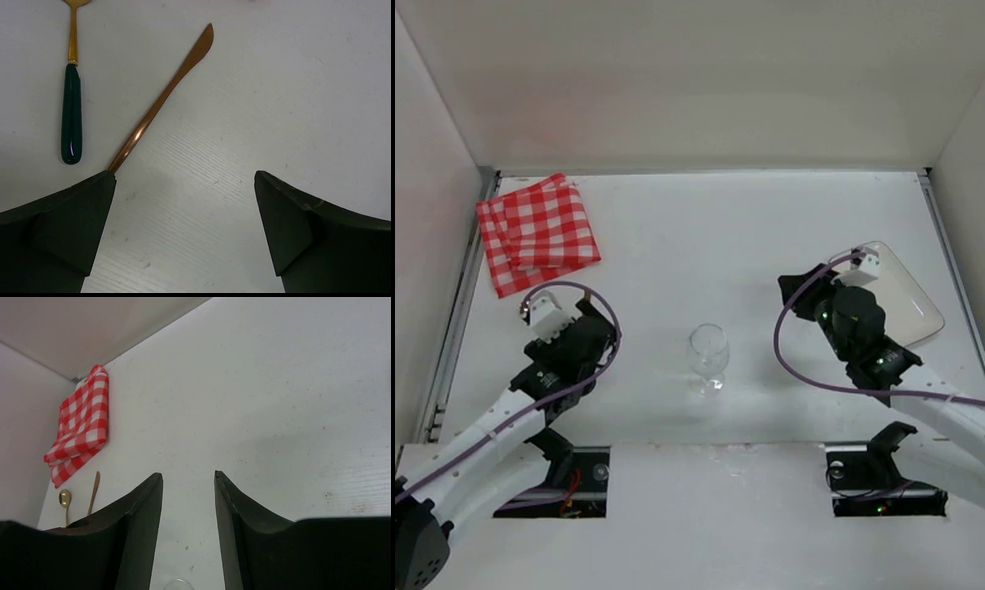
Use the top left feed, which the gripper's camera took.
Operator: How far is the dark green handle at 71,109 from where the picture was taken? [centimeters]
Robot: 19 cm
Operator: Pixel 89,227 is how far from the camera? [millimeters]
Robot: 114 mm
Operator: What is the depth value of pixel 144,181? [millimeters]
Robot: 218 mm
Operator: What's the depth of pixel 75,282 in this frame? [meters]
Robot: 0.10 m
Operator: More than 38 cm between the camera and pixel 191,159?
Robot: no
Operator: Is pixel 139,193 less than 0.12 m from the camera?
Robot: no
